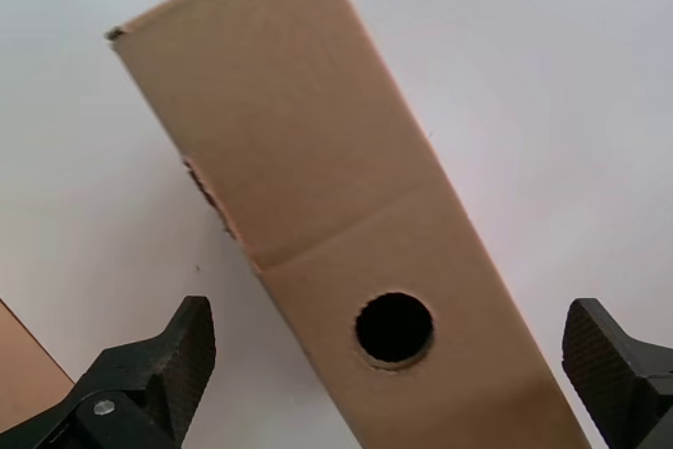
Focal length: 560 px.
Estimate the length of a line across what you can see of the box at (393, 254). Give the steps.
Physical size ≈ 4.9 cm
Opposite edges: (287, 319), (464, 211)
Size in pixels = √((464 − 287)² + (319 − 211)²) = 207 px
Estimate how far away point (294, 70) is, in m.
0.120
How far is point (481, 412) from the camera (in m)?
0.142
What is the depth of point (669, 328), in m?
0.349
